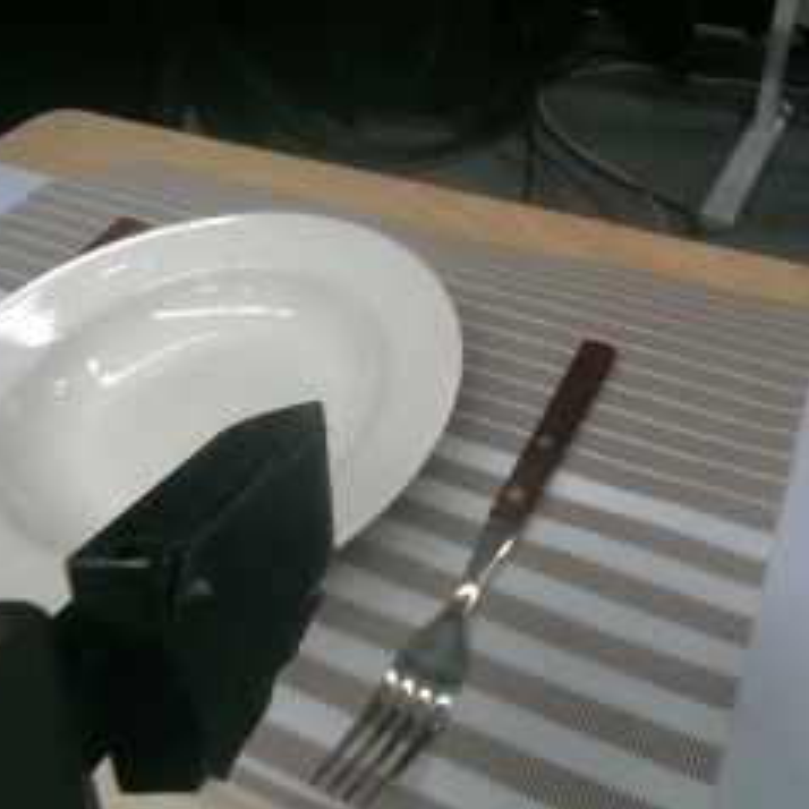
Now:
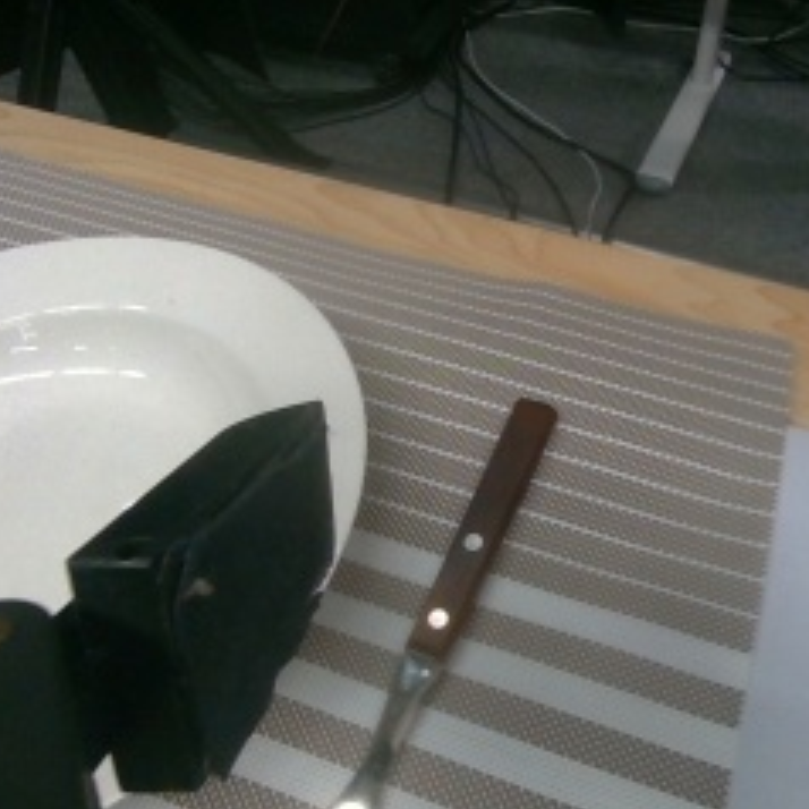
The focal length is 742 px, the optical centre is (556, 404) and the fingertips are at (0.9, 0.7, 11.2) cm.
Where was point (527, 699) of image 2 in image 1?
[587, 560]
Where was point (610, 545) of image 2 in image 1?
[655, 451]
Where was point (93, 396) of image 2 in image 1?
[254, 328]
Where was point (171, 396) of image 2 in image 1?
[313, 333]
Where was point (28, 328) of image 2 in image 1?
[208, 277]
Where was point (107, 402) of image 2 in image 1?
[264, 336]
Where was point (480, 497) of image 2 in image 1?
[551, 413]
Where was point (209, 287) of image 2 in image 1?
[343, 250]
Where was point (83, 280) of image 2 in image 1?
[248, 245]
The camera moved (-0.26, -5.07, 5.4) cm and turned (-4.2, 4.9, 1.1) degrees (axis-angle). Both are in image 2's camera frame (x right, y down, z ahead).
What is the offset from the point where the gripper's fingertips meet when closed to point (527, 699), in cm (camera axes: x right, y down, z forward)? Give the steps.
Match in image 1: (587, 560)
Lens distortion: small
Corrected for the turn = (587, 560) rotated by (4.2, -4.9, -1.1) degrees = (526, 504)
Shift in y = 504 - 699 = -195 px
Pixels from centre = 504 - 404 = 100 px
Depth = (focal length * move down - pixels from centre * move ahead) / shift = (742 * (-5.07) - 100 * 5.4) / (-195) = (-3761.94 - 540) / (-195) = -4301.94 / (-195) = 22.1 cm
Right of the camera = (x - centre x) * depth / focal length = (527 - 556) * 22.1 / 742 = -0.9 cm
Down from the camera = (y - centre y) * depth / focal length = (699 - 404) * 22.1 / 742 = 8.8 cm
Offset = (right, down, depth) - fingertips = (-0.9, 8.8, 22.1) - (0.9, 0.7, 11.2) = (-1.8, 8.1, 10.9) cm
Between the fingers? no
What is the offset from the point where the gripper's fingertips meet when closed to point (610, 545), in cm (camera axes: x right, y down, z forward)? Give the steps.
Match in image 1: (655, 451)
Lens distortion: small
Corrected for the turn = (655, 451) rotated by (4.2, -4.9, -1.1) degrees = (591, 395)
Shift in y = 395 - 545 = -150 px
Pixels from centre = 395 - 404 = -9 px
Depth = (focal length * move down - pixels from centre * move ahead) / shift = (742 * (-5.07) - (-9) * 5.4) / (-150) = (-3761.94 - (-48.6)) / (-150) = -3713.34 / (-150) = 24.8 cm
Right of the camera = (x - centre x) * depth / focal length = (610 - 556) * 24.8 / 742 = 1.8 cm
Down from the camera = (y - centre y) * depth / focal length = (545 - 404) * 24.8 / 742 = 4.7 cm
Offset = (right, down, depth) - fingertips = (1.8, 4.7, 24.8) - (0.9, 0.7, 11.2) = (0.9, 4.0, 13.6) cm
Between the fingers? no
